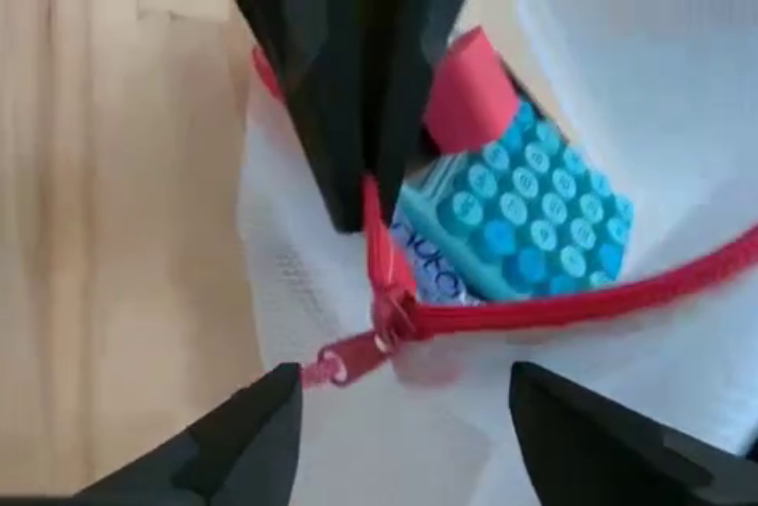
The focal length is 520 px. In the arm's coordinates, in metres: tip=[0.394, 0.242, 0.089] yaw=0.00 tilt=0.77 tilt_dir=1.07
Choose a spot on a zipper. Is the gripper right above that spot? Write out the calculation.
Zipper: at (410, 320)
Going straight down, the gripper lands at: (273, 408)
Gap right in the picture ≈ 0.000 m
Gap up in the picture ≈ 0.013 m
Picture right, in the arm's axes = (cos(yaw), sin(yaw)) = (cos(0.00), sin(0.00)) = (1.000, 0.000)
Picture up, in the arm's axes = (-sin(yaw), cos(yaw)) = (0.000, 1.000)
Move = gap right × picture right + gap up × picture up = 0.000 × (1.000, 0.000) + 0.013 × (0.000, 1.000) = (0.000, 0.013) m
New position = tip + move = (0.394, 0.242) + (0.000, 0.013) = (0.394, 0.255) m
Length of the move = √(0.000² + 0.013²) = 0.013 m
Lined up (within 0.02 m)? 0.013 < 0.02, so yes
